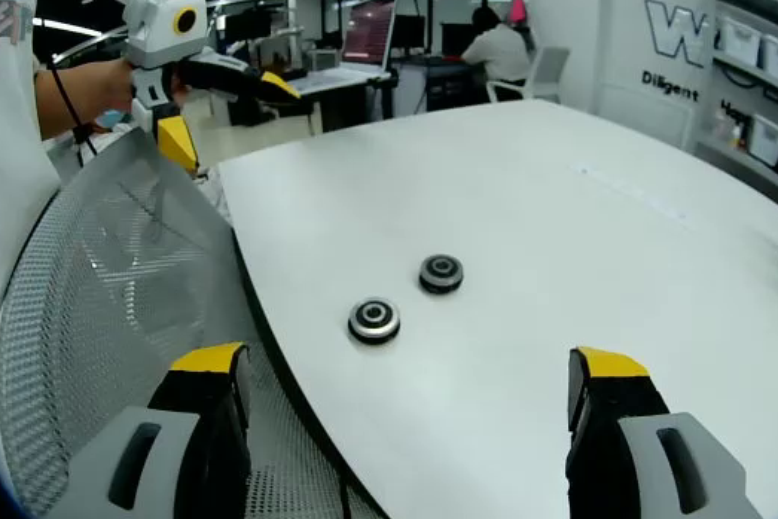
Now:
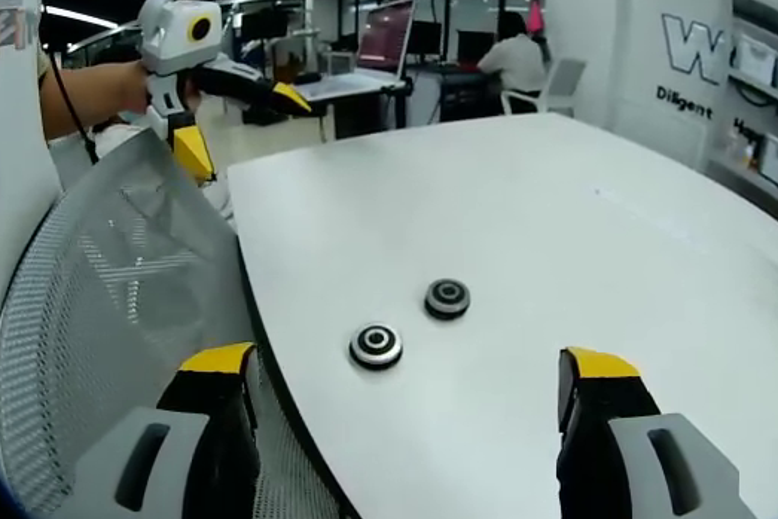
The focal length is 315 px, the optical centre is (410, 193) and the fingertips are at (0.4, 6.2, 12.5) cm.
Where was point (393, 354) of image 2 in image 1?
[391, 328]
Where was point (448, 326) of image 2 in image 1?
[443, 300]
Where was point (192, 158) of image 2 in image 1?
[178, 149]
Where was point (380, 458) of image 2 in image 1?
[382, 431]
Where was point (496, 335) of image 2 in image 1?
[490, 309]
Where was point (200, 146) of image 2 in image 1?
[184, 137]
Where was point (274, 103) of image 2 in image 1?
[262, 95]
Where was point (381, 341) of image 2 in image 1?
[379, 315]
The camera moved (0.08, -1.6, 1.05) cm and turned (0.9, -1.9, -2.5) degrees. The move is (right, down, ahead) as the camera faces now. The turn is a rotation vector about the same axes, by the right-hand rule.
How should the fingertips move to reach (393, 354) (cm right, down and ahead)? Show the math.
In image 1: (391, 328)
Lens distortion: too large to triangulate
Depth ~ 22.4 cm
Right of the camera ~ -1.3 cm
Down from the camera ~ 12.7 cm
Offset = (right, down, depth) - fingertips = (-1.3, 12.7, 22.4) - (0.4, 6.2, 12.5) = (-1.7, 6.5, 9.9) cm
Between the fingers? no
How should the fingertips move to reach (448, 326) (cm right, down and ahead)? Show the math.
In image 1: (443, 300)
Lens distortion: too large to triangulate
Depth ~ 27.2 cm
Right of the camera ~ 3.5 cm
Down from the camera ~ 12.4 cm
Offset = (right, down, depth) - fingertips = (3.5, 12.4, 27.2) - (0.4, 6.2, 12.5) = (3.1, 6.2, 14.7) cm
Between the fingers? no
